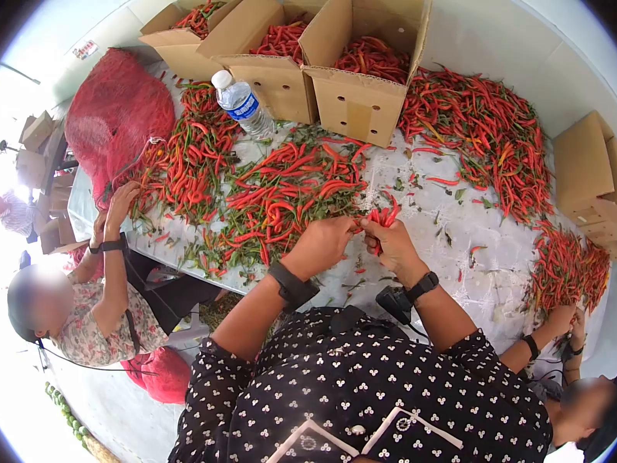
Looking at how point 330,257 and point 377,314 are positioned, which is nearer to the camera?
point 330,257

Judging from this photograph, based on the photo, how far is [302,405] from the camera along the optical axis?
0.545ft

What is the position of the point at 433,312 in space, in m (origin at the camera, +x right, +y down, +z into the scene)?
(0.198, 0.126, 0.322)

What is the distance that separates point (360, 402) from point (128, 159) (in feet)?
2.621

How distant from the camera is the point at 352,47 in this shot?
39.6cm

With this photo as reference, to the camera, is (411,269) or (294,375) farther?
(411,269)

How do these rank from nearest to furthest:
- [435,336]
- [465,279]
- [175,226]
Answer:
[435,336] → [465,279] → [175,226]

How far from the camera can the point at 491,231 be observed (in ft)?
1.444

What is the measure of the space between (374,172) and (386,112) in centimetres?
15.9

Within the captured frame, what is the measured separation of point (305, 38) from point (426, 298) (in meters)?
0.429

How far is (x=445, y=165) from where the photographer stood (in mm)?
470

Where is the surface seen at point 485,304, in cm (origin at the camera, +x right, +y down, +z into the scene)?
(41.6, 16.5, 42.3)

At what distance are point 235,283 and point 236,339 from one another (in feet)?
0.683

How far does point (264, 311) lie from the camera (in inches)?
12.55

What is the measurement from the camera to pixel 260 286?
0.331 metres

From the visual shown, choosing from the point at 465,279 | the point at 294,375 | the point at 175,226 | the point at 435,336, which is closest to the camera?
the point at 294,375

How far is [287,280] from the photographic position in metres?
0.332

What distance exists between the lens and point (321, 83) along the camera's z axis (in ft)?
1.053

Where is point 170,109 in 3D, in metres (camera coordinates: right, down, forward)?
(-0.413, -0.372, 0.553)

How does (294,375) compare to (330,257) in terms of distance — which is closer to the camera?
(294,375)

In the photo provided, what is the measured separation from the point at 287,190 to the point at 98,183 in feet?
2.228

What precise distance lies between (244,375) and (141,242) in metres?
0.485

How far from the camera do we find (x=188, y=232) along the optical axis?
515 millimetres
